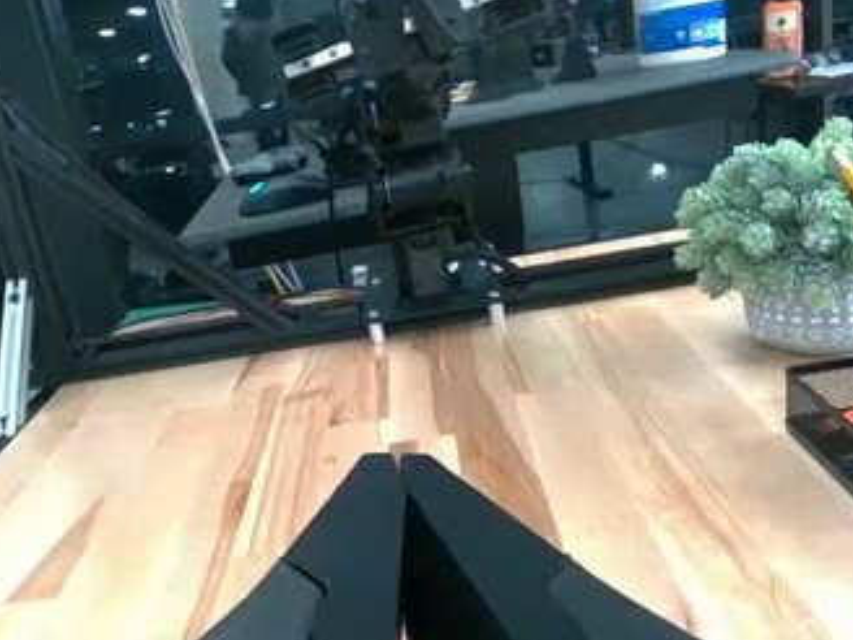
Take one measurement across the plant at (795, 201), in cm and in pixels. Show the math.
Physical size ≈ 10.4 cm
Edges: (753, 143), (851, 278)
Apparent size = √((851 − 753)² + (278 − 143)²) = 167 px
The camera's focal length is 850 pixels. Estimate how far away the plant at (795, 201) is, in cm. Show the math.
Depth = focal length × physical size / apparent size = 850 × 10.4 / 167 = 52.9 cm
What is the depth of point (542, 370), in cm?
61.0
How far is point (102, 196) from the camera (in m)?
0.735
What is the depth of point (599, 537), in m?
0.409
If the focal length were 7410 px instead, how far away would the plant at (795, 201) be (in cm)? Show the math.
Depth = focal length × physical size / apparent size = 7410 × 10.4 / 167 = 461.5 cm
